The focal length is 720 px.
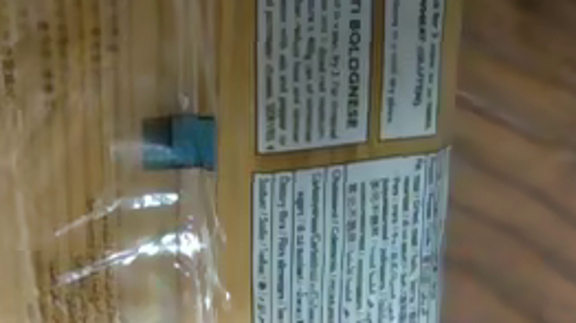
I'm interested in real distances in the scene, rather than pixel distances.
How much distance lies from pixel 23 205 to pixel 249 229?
0.03m

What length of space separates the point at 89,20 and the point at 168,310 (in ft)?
0.15

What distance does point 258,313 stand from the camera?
11.4 centimetres

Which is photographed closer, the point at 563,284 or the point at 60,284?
the point at 60,284

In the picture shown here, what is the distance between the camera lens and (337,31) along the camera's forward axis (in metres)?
0.11

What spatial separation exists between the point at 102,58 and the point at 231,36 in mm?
19

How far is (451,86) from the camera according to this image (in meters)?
0.12

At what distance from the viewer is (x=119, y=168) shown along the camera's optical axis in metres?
0.10

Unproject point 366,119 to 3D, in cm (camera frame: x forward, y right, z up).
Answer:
(11.2, 1.2, 0.6)

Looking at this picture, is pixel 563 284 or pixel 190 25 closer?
pixel 190 25

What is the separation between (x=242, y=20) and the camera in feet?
0.33

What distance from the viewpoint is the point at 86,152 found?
10.3 centimetres

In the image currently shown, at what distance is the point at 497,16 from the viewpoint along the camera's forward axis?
0.476 ft

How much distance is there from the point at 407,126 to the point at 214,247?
3.6cm

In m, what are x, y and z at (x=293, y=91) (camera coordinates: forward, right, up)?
(0.106, 0.001, 0.010)

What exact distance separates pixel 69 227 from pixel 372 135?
4.9cm

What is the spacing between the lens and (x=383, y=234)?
11.9 centimetres

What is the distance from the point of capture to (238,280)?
11.2cm

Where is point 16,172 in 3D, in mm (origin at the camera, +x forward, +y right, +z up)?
(104, -40, -2)

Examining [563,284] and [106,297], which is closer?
[106,297]
